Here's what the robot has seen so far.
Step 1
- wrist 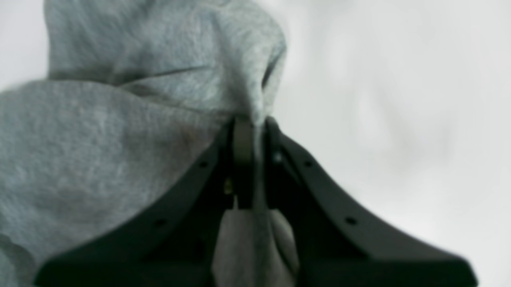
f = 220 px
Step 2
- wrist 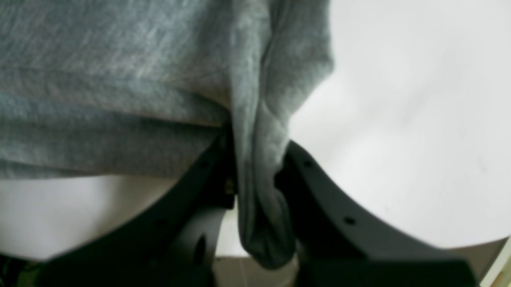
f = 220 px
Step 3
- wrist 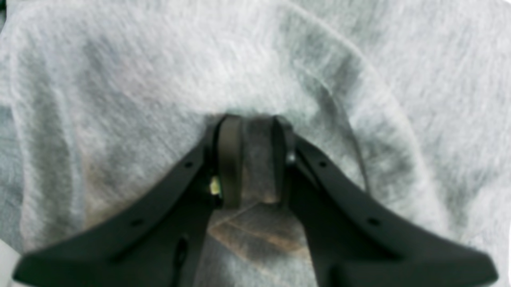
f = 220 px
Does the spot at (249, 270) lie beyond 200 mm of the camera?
No
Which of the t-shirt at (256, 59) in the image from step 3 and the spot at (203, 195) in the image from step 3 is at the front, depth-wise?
The spot at (203, 195) in the image from step 3
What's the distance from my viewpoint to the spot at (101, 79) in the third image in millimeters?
117 mm
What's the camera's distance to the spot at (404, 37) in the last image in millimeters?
108 mm
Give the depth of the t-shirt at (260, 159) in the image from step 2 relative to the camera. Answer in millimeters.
93 mm
